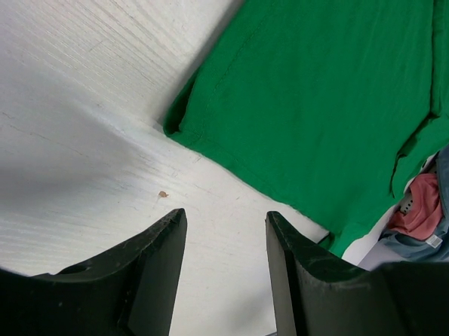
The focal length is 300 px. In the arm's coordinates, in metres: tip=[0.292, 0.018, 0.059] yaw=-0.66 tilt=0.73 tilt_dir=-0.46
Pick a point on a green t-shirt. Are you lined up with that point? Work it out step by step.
Green t-shirt: pixel (322, 99)
Going straight down, the gripper lands at: (179, 174)
Gap right in the image ≈ 0.122 m
Gap up in the image ≈ 0.009 m
Image right, in the arm's axes = (cos(yaw), sin(yaw)) = (cos(-0.66), sin(-0.66)) = (0.790, -0.613)
Image up, in the arm's axes = (-sin(yaw), cos(yaw)) = (0.613, 0.790)
Move = gap right × image right + gap up × image up = 0.122 × (0.790, -0.613) + 0.009 × (0.613, 0.790) = (0.102, -0.068) m
New position = tip + move = (0.292, 0.018) + (0.102, -0.068) = (0.394, -0.050) m
Length of the move = √(0.102² + (-0.068)²) = 0.123 m
Lined up (within 0.02 m)? 0.123 ≥ 0.02, so no
